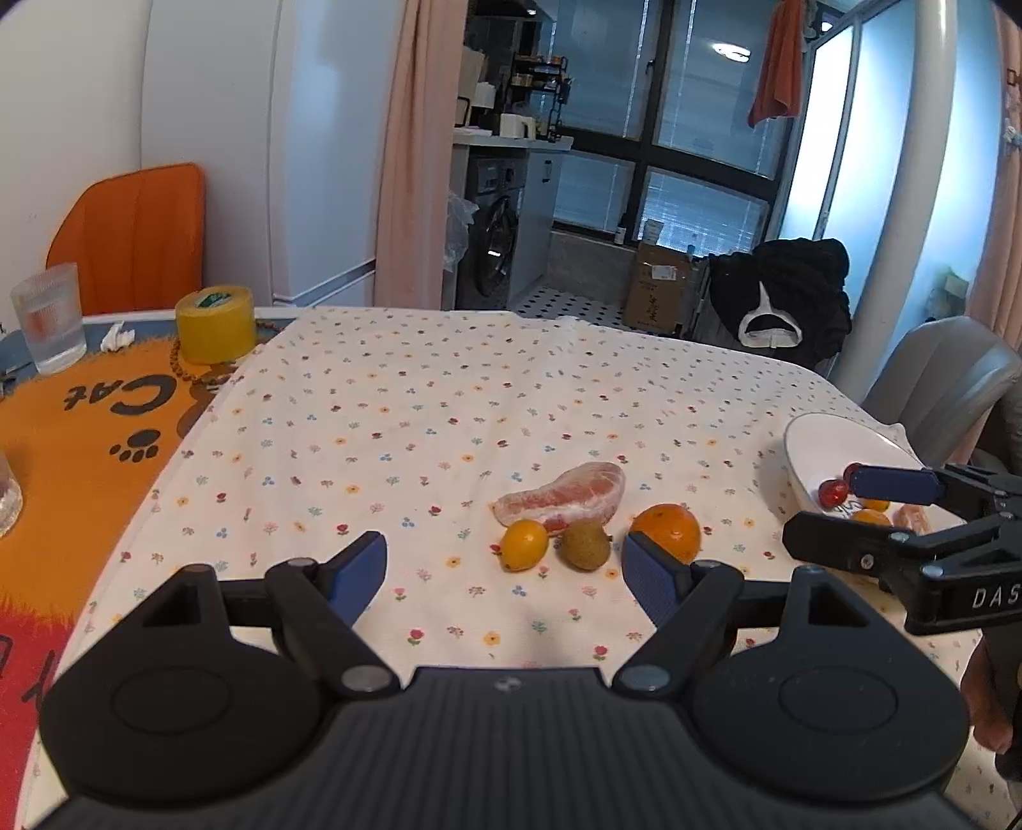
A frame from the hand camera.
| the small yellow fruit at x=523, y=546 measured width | 2.5 cm. |
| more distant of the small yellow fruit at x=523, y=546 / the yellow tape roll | The yellow tape roll. |
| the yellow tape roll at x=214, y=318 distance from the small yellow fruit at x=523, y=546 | 33.0 cm. |
